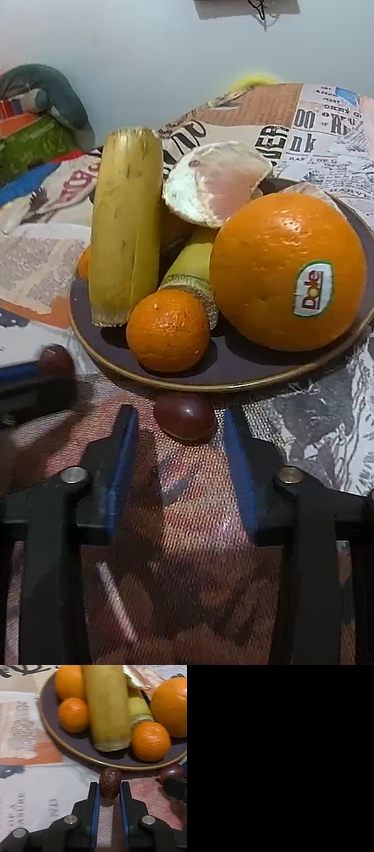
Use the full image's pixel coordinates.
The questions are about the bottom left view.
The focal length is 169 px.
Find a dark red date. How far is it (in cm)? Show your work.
Pixel: (110, 784)
Edge pixels: (109, 799), (111, 768)
Span in the image = √((111 − 109)² + (799 − 768)²) = 31 px
Real span ≈ 2.2 cm
Distance from the camera = focal length × real span ÷ span in the image = 169 × 2.2 ÷ 31 = 12.0 cm
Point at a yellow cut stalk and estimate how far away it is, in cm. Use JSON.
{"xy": [108, 691], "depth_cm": 12.7}
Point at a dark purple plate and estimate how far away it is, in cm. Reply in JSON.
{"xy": [51, 710], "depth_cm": 16.7}
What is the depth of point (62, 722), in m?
0.148
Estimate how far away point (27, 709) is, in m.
0.168
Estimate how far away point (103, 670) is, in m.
0.124
